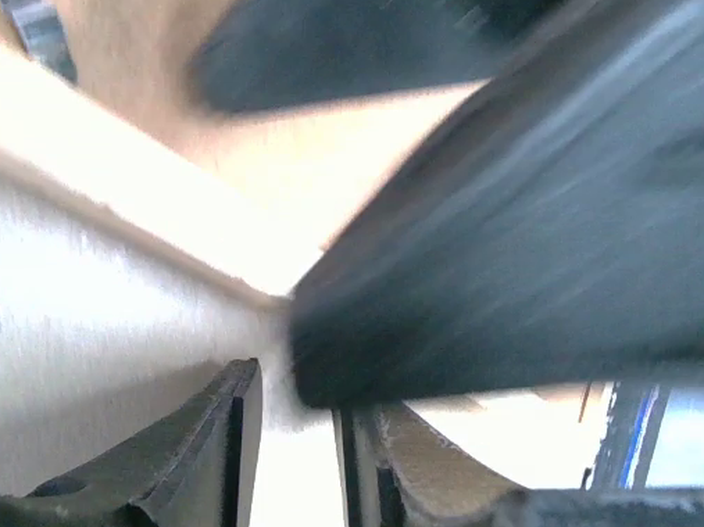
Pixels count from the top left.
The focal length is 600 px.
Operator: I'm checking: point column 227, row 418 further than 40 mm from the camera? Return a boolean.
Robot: True
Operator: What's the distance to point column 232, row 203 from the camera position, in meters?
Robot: 0.139 m
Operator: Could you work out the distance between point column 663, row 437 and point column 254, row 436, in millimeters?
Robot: 438 mm
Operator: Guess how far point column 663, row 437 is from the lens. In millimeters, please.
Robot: 469 mm
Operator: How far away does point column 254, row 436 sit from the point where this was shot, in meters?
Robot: 0.133 m
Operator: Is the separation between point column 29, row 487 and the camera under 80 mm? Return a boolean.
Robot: False
